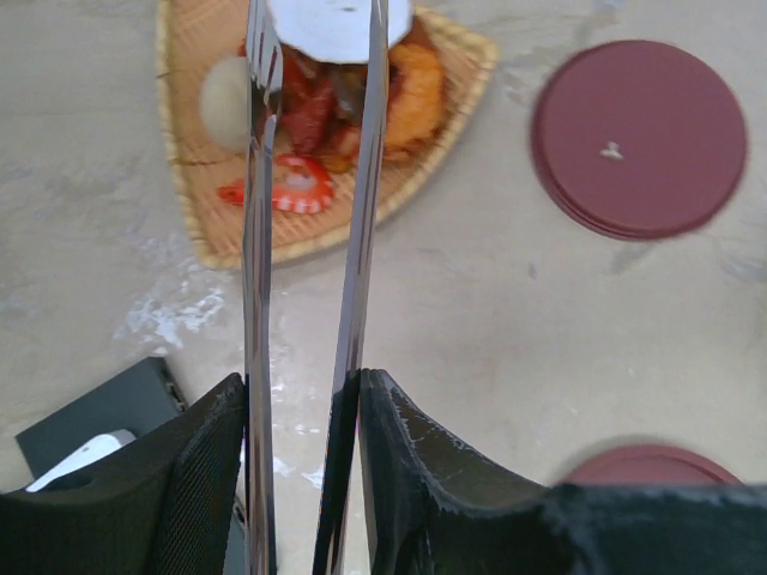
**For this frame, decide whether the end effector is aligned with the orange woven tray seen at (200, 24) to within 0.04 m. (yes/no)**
No

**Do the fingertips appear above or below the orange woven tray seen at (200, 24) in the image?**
Below

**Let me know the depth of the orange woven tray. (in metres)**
0.343 m

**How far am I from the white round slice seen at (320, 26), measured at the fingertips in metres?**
0.246 m

